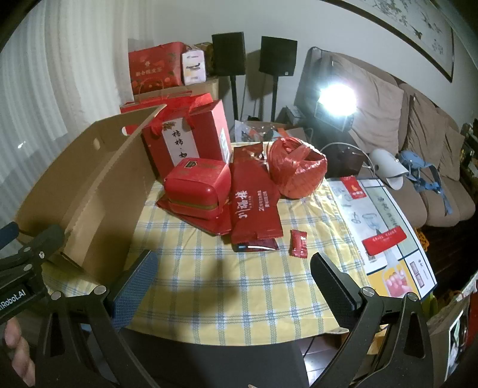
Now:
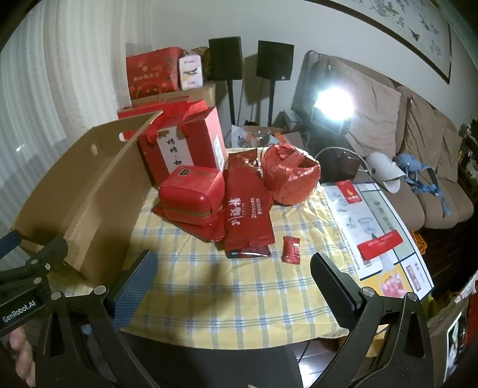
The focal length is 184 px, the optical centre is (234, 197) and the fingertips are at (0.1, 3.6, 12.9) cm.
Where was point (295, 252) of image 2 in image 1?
[302, 246]
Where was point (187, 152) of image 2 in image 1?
[193, 144]
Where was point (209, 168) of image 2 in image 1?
[216, 160]
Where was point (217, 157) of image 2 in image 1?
[223, 150]
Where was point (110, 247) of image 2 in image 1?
[113, 243]
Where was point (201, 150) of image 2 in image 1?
[207, 142]
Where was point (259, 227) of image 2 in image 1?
[267, 220]
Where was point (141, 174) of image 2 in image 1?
[144, 168]
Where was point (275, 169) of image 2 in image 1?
[282, 162]
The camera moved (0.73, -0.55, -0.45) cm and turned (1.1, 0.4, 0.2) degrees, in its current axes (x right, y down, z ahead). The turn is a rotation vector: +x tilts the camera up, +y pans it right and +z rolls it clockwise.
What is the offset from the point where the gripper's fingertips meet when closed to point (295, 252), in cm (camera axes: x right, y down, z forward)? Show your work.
Same point in image 1: (302, 246)
Lens distortion: small
With the camera's turn undone = (302, 246) rotated by (-1.1, -0.4, -0.2) degrees = (301, 249)
Parallax in x = 301 - 295 = 6 px, too small to triangulate
Estimated depth ≈ 25.1 cm
Right of the camera ≈ 8.9 cm
Down from the camera ≈ 8.0 cm
Offset = (right, down, depth) - fingertips = (8.9, 8.0, 25.1) - (0.1, 3.6, 12.9) = (8.8, 4.4, 12.2) cm
Between the fingers? no
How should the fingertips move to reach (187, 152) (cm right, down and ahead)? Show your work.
Same point in image 1: (193, 144)
Lens distortion: small
With the camera's turn undone = (193, 144) rotated by (-1.1, -0.4, -0.2) degrees = (192, 148)
Parallax in x = 192 - 187 = 5 px, too small to triangulate
Estimated depth ≈ 27.9 cm
Right of the camera ≈ -7.4 cm
Down from the camera ≈ -7.3 cm
Offset = (right, down, depth) - fingertips = (-7.4, -7.3, 27.9) - (0.1, 3.6, 12.9) = (-7.5, -10.9, 15.0) cm
Between the fingers? no
